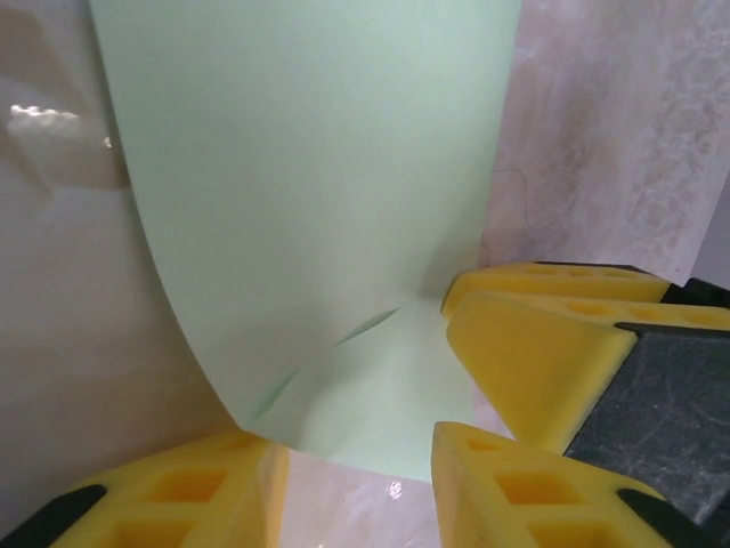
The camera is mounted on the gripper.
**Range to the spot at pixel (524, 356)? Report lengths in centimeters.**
approximately 8.7 cm

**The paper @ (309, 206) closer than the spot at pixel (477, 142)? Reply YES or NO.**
YES

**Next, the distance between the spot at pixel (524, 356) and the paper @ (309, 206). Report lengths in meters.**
approximately 0.051 m

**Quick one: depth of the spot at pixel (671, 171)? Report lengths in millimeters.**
approximately 286 mm

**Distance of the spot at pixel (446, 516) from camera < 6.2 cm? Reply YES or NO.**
NO

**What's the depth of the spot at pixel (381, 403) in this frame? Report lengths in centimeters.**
approximately 12.8 cm

